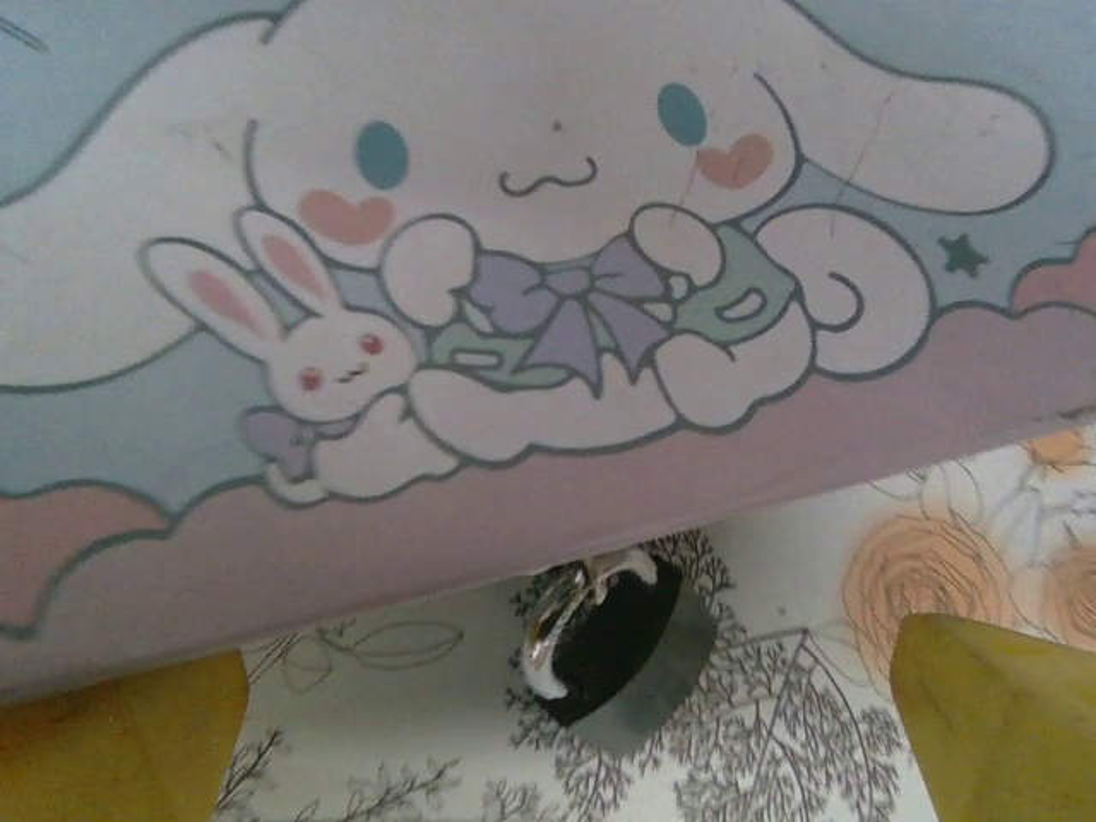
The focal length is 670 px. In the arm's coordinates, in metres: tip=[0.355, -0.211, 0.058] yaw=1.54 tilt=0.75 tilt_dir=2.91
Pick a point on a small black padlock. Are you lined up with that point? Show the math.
Small black padlock: at (615, 658)
Spot straight below the gripper: (563, 654)
Offset right in the picture: about 0.010 m
Offset up in the picture: about -0.002 m
Picture right, in the arm's axes = (cos(yaw), sin(yaw)) = (cos(1.54), sin(1.54)) = (0.031, 1.000)
Picture up, in the arm's axes = (-sin(yaw), cos(yaw)) = (-1.000, 0.031)
Move = offset right * picture right + offset up * picture up = 0.010 * (0.031, 1.000) + (-0.002) * (-1.000, 0.031) = (0.002, 0.010) m
New position = tip + move = (0.355, -0.211) + (0.002, 0.010) = (0.357, -0.201) m
Distance to move = sqrt(0.002^2 + 0.010^2) = 0.010 m
Lined up (within 0.02 m)? 0.010 < 0.02, so yes
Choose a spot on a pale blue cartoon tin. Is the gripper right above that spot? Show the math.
Pale blue cartoon tin: at (548, 257)
Spot straight below the gripper: (563, 654)
Offset right in the picture: about -0.007 m
Offset up in the picture: about 0.043 m
Picture right, in the arm's axes = (cos(yaw), sin(yaw)) = (cos(1.54), sin(1.54)) = (0.031, 1.000)
Picture up, in the arm's axes = (-sin(yaw), cos(yaw)) = (-1.000, 0.031)
Move = offset right * picture right + offset up * picture up = -0.007 * (0.031, 1.000) + 0.043 * (-1.000, 0.031) = (-0.043, -0.006) m
New position = tip + move = (0.355, -0.211) + (-0.043, -0.006) = (0.312, -0.217) m
Distance to move = sqrt((-0.043)^2 + (-0.006)^2) = 0.043 m
Lined up (within 0.02 m)? 0.043 >= 0.02, so no
